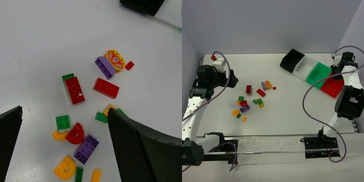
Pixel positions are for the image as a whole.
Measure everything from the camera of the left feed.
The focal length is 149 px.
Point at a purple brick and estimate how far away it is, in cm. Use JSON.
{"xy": [87, 149], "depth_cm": 35.0}
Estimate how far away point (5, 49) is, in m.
0.386
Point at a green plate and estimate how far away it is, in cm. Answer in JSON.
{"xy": [62, 122], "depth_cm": 35.5}
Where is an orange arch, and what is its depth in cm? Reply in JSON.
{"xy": [65, 167], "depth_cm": 34.6}
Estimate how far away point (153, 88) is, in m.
0.435
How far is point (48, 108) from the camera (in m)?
0.373
